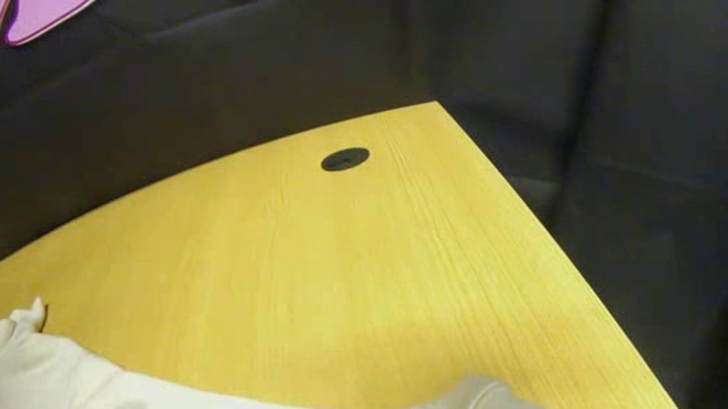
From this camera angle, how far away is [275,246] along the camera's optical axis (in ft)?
1.195

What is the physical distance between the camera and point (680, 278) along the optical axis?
0.440 metres

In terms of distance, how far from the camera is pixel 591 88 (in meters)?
0.507

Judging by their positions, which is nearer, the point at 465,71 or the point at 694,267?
the point at 694,267

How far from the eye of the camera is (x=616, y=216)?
521 millimetres

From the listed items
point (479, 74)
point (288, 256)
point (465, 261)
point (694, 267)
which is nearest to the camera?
point (465, 261)

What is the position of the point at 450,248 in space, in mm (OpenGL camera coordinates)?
(62, -35, -310)

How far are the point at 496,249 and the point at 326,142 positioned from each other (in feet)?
1.042

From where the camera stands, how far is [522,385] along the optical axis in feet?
0.636

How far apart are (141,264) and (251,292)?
0.173 metres

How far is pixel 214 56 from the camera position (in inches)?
20.24

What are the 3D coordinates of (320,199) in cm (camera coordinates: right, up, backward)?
(-4.1, 0.7, -42.0)

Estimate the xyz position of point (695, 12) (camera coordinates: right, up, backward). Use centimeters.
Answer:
(32.4, 27.2, -33.9)

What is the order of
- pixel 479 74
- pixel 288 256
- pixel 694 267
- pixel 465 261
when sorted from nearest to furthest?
1. pixel 465 261
2. pixel 288 256
3. pixel 694 267
4. pixel 479 74

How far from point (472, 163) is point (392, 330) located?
23.5cm

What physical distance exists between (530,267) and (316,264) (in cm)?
15.6

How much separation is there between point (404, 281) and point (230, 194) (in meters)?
0.279

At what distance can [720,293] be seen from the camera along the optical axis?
38.7 cm

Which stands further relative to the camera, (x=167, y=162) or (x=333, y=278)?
(x=167, y=162)

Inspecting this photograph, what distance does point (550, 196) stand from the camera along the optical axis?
64.8 cm

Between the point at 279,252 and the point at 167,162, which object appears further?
the point at 167,162

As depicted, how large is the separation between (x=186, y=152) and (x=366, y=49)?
11.57 inches

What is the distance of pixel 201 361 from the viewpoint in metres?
0.266
